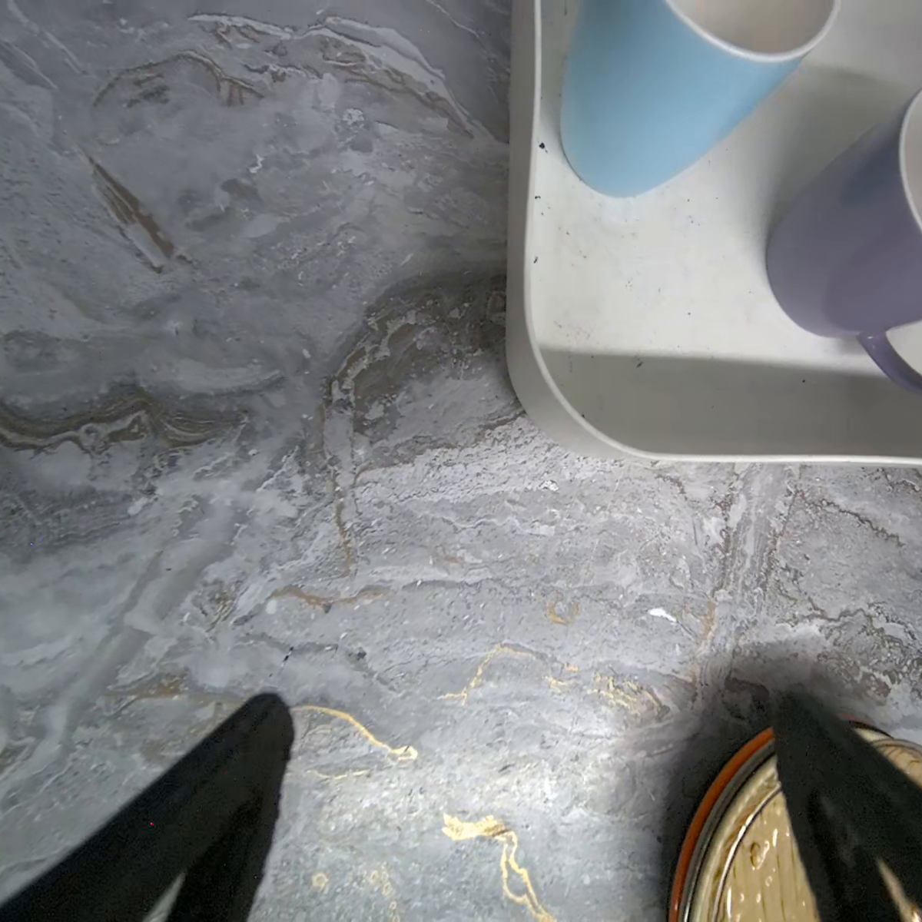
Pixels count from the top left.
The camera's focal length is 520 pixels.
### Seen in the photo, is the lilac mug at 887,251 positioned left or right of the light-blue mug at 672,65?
right

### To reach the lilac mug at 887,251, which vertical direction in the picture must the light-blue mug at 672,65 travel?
down

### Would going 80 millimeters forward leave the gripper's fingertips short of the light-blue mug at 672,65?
Yep.

